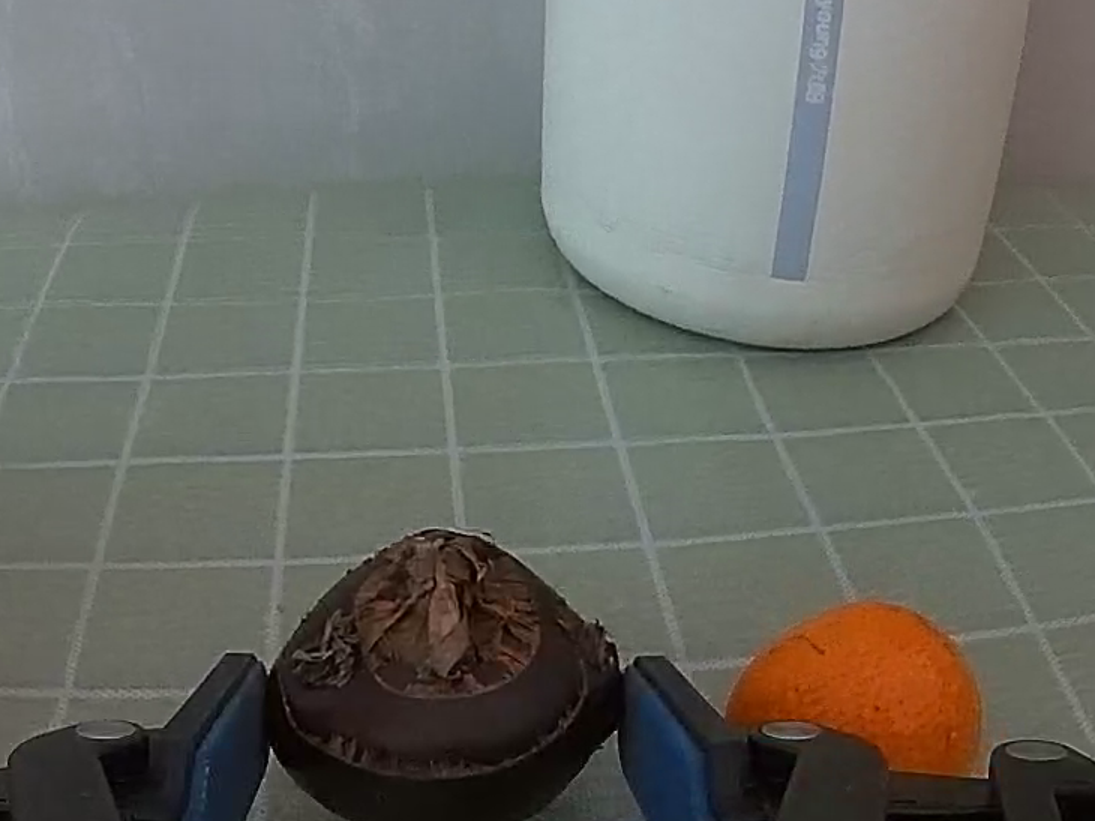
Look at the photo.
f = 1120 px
Input: If the arm reached for the image centre instead of the small orange at (869, 671), which way would it need to shift to reach the small orange at (869, 671), right or left?
[A] right
[B] left
Output: [A]
Input: Would a robot be mistaken if it reported that the dark brown fruit at (435, 698) appears right of the small orange at (869, 671) in the camera image?
[A] no
[B] yes
Output: [B]
